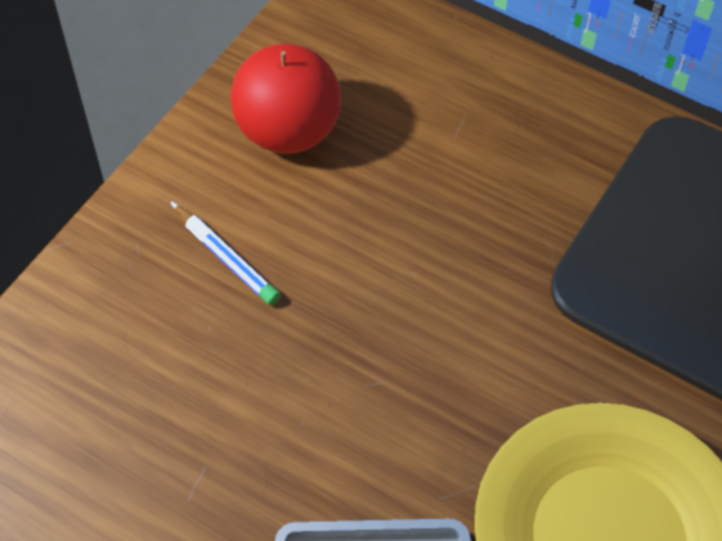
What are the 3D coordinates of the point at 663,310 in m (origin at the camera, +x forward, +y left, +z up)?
(0.716, -0.172, -0.023)

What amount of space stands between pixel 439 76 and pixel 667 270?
20.0cm

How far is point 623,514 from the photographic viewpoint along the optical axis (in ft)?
2.154

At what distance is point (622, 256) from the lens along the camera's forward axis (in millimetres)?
735

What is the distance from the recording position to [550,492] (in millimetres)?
663

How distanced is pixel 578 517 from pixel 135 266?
0.290 meters

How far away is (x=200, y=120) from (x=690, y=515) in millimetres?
381

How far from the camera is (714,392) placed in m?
0.692

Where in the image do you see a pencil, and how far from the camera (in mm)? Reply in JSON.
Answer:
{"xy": [229, 256], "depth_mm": 734}

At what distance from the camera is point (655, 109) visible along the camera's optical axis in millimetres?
807

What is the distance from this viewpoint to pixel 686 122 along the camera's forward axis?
789 millimetres

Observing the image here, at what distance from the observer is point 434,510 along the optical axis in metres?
0.661

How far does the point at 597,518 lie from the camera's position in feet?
2.150

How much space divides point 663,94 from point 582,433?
185 mm

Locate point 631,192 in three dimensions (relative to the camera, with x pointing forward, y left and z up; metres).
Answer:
(0.760, -0.163, 0.047)
